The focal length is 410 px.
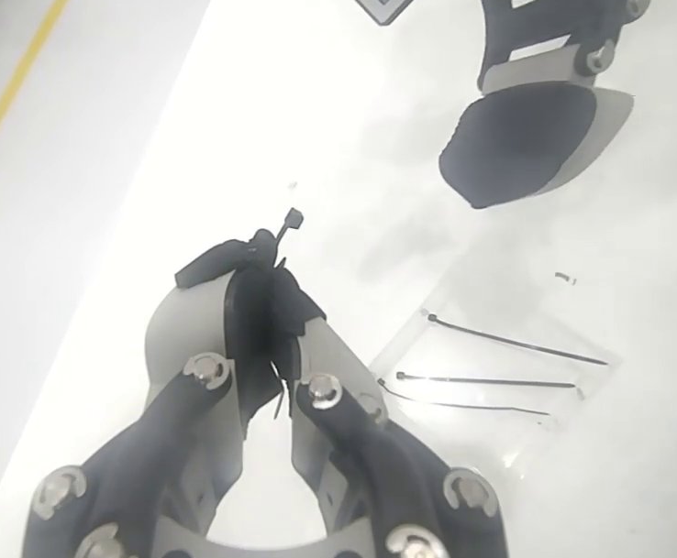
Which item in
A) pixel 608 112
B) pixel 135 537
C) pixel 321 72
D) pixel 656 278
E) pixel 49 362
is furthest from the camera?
pixel 49 362

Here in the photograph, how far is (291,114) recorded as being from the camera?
385 mm

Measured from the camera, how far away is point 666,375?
10.28 inches

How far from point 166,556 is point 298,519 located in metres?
0.24

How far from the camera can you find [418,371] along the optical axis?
286 mm

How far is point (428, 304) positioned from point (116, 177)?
4.544ft

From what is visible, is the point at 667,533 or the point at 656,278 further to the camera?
the point at 656,278

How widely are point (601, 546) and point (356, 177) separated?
10.91 inches

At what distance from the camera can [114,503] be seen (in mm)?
62

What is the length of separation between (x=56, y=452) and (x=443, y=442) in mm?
326

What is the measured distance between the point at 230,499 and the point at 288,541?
50mm

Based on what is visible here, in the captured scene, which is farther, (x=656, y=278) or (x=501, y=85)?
(x=656, y=278)

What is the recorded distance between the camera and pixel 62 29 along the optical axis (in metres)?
1.68

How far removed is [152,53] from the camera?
4.812 feet

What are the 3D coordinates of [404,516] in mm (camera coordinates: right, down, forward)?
(10, 38, 68)

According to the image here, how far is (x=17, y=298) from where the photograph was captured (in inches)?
49.84

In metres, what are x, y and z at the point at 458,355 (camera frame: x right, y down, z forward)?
(0.074, 0.051, 0.285)

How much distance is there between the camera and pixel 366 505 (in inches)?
2.82

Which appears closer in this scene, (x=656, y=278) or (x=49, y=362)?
(x=656, y=278)

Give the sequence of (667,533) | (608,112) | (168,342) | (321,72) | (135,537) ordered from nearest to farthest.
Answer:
1. (135,537)
2. (168,342)
3. (608,112)
4. (667,533)
5. (321,72)

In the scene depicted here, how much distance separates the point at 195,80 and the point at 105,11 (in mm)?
1754

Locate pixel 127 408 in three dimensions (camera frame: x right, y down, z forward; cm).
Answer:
(-18.3, 11.2, 32.3)

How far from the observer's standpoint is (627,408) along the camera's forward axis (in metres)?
0.26
